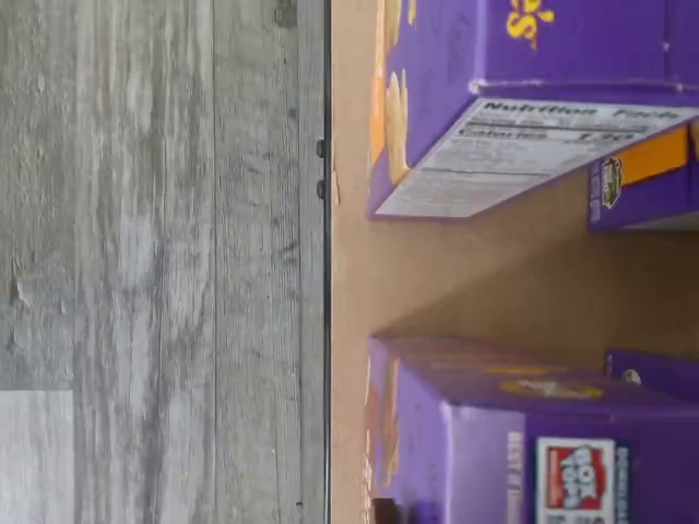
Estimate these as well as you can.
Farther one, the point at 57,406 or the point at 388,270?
the point at 57,406
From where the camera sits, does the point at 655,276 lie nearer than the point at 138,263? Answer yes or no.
yes
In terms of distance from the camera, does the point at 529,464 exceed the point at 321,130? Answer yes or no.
no
